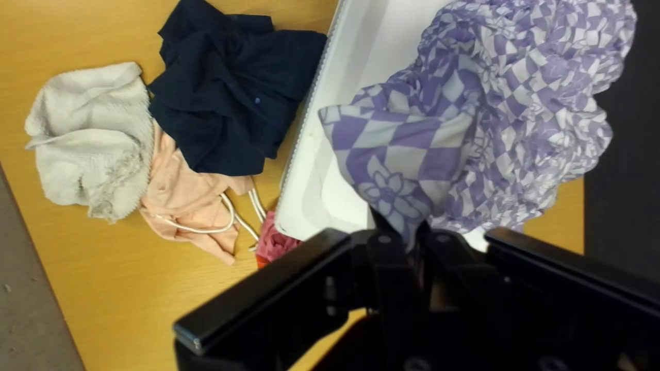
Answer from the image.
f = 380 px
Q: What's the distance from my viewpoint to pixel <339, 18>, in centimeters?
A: 39.8cm
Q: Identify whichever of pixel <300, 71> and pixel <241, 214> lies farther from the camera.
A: pixel <241, 214>
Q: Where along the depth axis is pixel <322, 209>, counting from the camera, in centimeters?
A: 45.3cm
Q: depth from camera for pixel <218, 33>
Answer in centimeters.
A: 51.2cm
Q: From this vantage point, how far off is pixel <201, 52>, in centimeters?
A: 48.7cm
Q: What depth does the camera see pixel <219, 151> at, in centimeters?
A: 52.6cm
